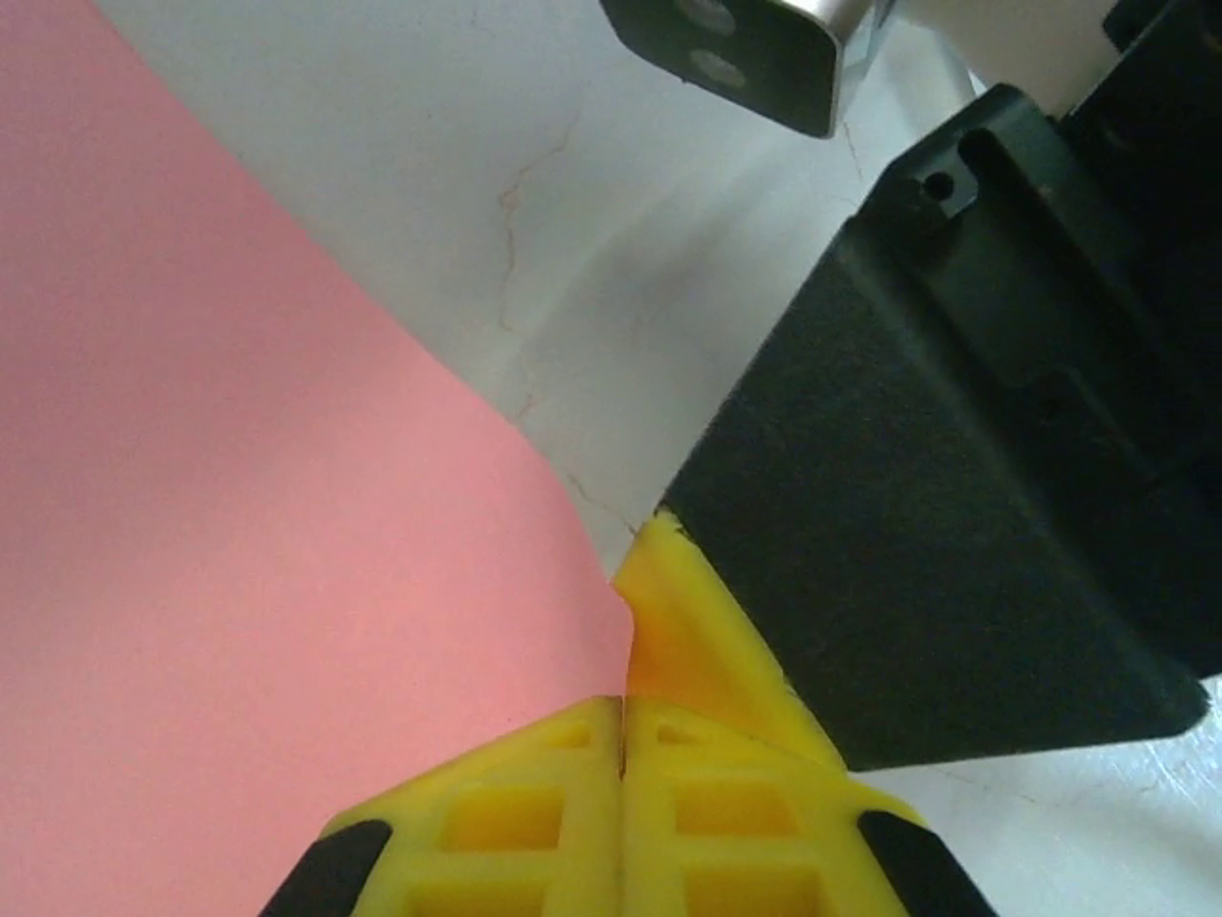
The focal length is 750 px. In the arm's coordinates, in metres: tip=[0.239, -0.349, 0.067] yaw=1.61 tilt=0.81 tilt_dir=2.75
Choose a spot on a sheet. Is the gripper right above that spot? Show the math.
Sheet: pixel (230, 533)
Spot straight below the gripper: (513, 714)
Error right in the picture ≈ -0.052 m
Error up in the picture ≈ 0.031 m
Picture right, in the arm's axes = (cos(yaw), sin(yaw)) = (cos(1.61), sin(1.61)) = (-0.039, 0.999)
Picture up, in the arm's axes = (-sin(yaw), cos(yaw)) = (-0.999, -0.039)
Move = error right × picture right + error up × picture up = -0.052 × (-0.039, 0.999) + 0.031 × (-0.999, -0.039) = (-0.029, -0.053) m
Goal = tip + move = (0.239, -0.349) + (-0.029, -0.053) = (0.210, -0.402) m
Distance to move = √((-0.029)² + (-0.053)²) = 0.060 m
Lined up (within 0.02 m)? 0.060 ≥ 0.02, so no
